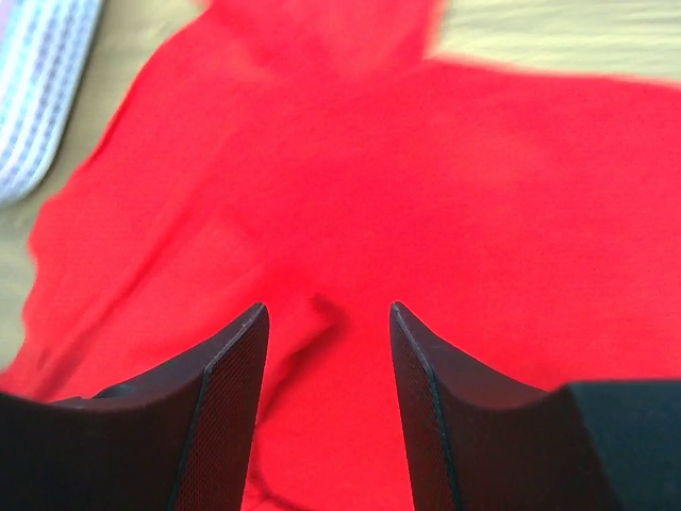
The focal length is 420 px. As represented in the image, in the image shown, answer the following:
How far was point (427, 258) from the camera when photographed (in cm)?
23.4

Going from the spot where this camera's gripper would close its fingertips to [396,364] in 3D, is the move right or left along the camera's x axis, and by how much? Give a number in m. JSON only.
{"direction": "right", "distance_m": 0.023}

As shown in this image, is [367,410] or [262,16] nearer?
[367,410]

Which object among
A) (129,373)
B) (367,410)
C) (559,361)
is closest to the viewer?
(559,361)

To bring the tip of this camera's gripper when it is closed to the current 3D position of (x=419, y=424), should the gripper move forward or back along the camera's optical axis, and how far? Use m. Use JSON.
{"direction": "back", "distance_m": 0.055}

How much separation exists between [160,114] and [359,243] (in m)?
0.187

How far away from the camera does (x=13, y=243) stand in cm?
34.5

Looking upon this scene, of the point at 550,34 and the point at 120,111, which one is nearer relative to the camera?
the point at 550,34

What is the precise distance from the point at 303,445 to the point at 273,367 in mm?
47

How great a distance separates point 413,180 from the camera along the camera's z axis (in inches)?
9.59

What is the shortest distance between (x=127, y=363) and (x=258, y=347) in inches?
7.62

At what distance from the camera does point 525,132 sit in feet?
0.748

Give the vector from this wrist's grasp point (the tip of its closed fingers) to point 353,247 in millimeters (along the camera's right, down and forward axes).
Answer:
(12, -26, 99)

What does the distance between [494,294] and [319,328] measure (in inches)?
3.93

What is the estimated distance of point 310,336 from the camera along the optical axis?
0.812ft

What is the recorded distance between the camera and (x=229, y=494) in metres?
0.101

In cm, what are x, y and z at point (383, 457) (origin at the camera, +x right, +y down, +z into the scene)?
(2.2, 10.8, 22.4)

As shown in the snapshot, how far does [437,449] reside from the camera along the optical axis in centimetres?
7.6

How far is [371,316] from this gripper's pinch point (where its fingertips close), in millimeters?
93

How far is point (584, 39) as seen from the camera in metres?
0.227

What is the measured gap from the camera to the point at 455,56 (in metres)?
0.249

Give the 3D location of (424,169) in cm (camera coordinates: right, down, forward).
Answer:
(4.7, -5.1, 24.3)

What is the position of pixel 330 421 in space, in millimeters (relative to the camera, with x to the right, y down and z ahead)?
(-7, 92, 236)

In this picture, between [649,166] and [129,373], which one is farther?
[129,373]

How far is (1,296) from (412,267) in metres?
0.337

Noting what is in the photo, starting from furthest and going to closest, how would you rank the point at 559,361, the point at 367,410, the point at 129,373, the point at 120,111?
the point at 120,111 > the point at 129,373 > the point at 367,410 > the point at 559,361

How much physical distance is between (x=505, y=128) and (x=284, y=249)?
147 millimetres
